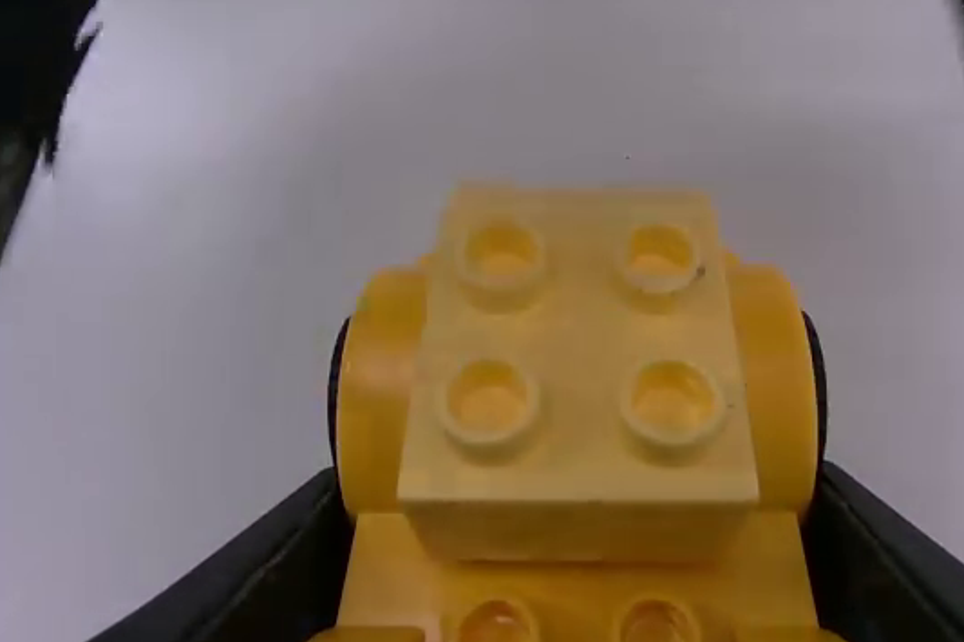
### For the hand to aim right at the block @ (579, 427), up or down according to its camera?
Up.

### Please report the distance between the lens and the block @ (579, 427). Answer in inches.
Approximately 2.6 inches.

